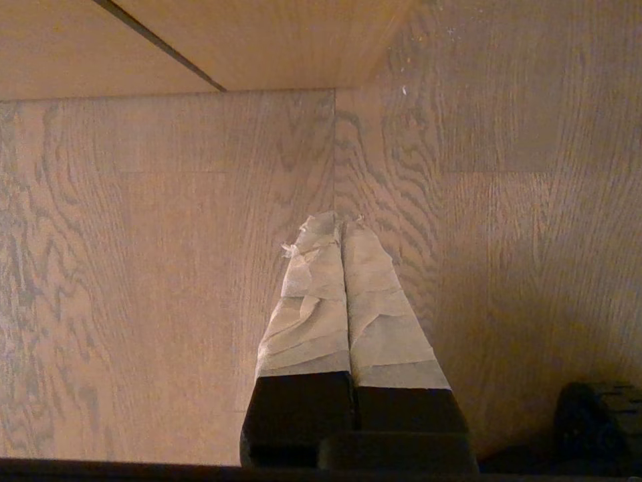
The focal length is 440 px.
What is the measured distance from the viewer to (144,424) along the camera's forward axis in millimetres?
592

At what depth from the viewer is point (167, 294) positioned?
1.824ft

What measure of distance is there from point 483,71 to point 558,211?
0.192 metres

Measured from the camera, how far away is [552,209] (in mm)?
546

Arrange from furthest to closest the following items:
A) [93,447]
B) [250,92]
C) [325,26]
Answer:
[93,447]
[250,92]
[325,26]

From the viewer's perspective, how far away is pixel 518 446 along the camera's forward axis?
0.609 m

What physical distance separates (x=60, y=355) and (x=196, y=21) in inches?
20.51

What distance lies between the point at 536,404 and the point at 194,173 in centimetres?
54.2

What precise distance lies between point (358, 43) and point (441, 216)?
0.955 ft

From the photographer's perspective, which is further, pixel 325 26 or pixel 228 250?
pixel 228 250

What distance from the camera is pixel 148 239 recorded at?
54.1cm

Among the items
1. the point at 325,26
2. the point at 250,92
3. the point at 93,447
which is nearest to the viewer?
the point at 325,26

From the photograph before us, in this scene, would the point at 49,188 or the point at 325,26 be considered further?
the point at 49,188

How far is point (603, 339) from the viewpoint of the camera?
58.1cm

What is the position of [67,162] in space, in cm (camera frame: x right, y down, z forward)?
(-31.4, -9.8, 52.0)

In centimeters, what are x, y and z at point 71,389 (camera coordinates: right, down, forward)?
(-34.9, 20.8, 58.1)

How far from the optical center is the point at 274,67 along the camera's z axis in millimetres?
372

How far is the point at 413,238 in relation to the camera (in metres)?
0.548

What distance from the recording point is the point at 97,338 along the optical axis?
0.567 metres

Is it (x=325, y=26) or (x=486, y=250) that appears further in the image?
(x=486, y=250)

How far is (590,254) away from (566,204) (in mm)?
72

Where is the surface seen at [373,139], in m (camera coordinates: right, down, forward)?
(0.061, -0.120, 0.524)

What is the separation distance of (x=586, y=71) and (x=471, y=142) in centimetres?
14.8
